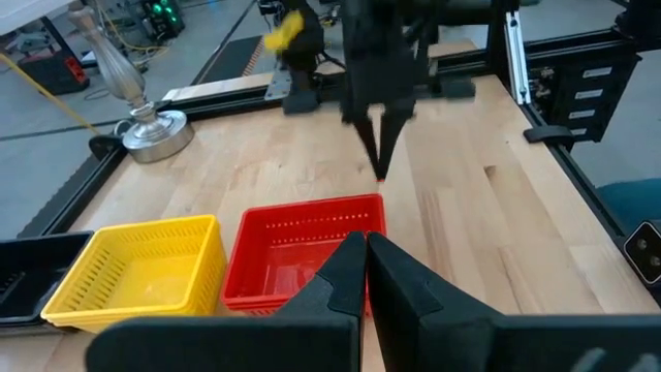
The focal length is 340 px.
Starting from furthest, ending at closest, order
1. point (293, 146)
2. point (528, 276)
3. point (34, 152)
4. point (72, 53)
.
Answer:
point (72, 53)
point (34, 152)
point (293, 146)
point (528, 276)

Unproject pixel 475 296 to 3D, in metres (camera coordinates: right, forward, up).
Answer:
(0.138, 0.322, -0.104)

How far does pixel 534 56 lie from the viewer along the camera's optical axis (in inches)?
23.81

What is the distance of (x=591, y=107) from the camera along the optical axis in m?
0.64

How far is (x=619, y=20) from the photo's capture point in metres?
0.61

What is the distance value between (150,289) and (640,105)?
218.4cm

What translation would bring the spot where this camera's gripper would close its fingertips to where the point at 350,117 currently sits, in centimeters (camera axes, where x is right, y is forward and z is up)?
(0.6, 20.9, 8.7)

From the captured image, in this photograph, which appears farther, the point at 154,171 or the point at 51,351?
the point at 154,171

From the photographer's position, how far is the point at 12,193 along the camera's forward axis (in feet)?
7.01

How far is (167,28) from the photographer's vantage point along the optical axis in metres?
4.00

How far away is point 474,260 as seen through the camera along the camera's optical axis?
1.145 feet

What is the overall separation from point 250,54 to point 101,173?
2818 mm

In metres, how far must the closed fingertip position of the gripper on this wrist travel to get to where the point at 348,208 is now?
0.25

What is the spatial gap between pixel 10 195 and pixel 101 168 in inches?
88.82

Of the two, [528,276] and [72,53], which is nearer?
[528,276]

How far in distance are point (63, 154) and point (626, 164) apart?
10.979 feet

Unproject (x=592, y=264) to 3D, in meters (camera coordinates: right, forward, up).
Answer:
(0.253, 0.323, -0.073)

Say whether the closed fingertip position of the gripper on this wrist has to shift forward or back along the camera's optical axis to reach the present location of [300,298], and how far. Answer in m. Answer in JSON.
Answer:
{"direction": "back", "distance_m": 0.046}

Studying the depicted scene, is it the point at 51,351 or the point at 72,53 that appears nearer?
the point at 51,351

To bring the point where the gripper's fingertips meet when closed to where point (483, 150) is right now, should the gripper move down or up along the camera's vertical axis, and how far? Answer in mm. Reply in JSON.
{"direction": "up", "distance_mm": 73}

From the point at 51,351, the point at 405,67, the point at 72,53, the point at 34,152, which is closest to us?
the point at 405,67

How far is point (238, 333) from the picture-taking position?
0.04m

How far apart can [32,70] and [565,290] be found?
14.493 ft

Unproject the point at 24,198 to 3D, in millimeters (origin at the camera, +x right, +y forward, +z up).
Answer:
(-1936, 2074, -64)

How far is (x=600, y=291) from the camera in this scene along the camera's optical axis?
0.30m

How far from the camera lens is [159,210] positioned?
509 millimetres

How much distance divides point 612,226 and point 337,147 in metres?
0.36
